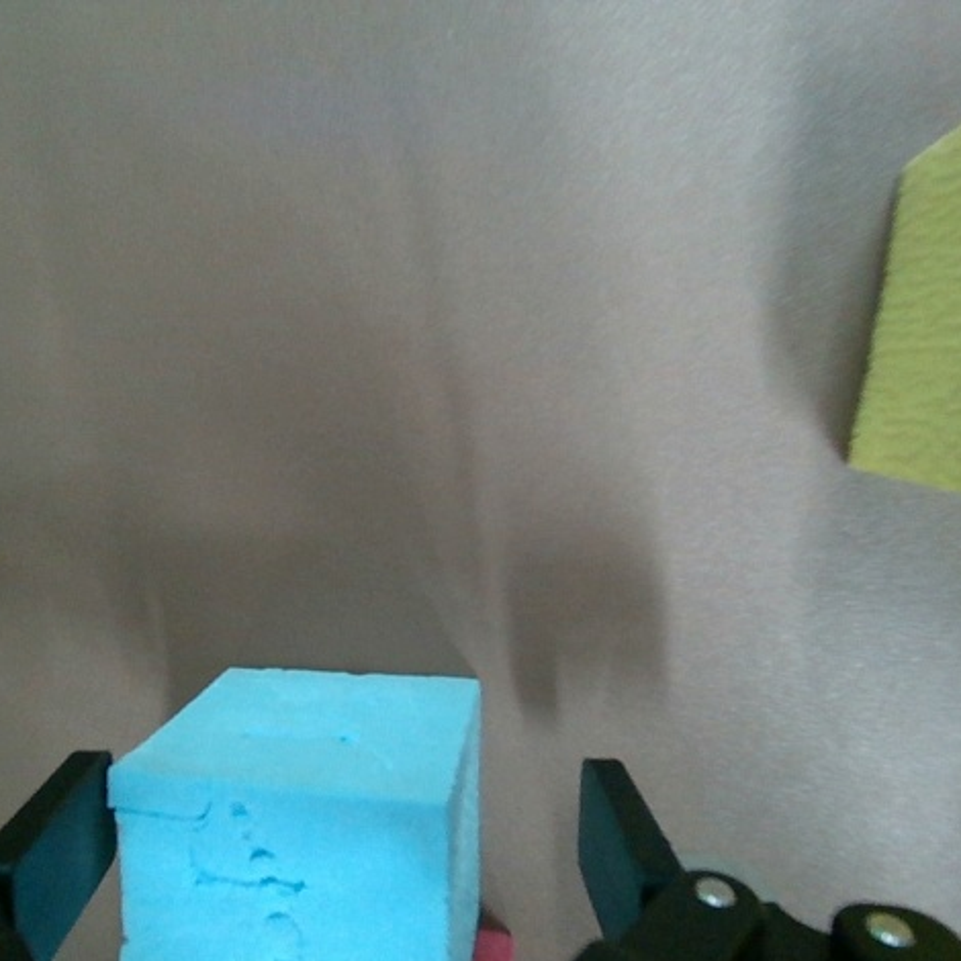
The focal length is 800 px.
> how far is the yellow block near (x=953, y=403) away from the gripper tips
Distance is 13.0 centimeters.
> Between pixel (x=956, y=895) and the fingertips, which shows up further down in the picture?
In the picture, pixel (x=956, y=895) appears further down.
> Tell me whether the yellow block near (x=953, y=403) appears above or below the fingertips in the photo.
In the photo, the yellow block near (x=953, y=403) is above the fingertips.
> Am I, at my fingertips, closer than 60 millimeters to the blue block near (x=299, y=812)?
Yes.
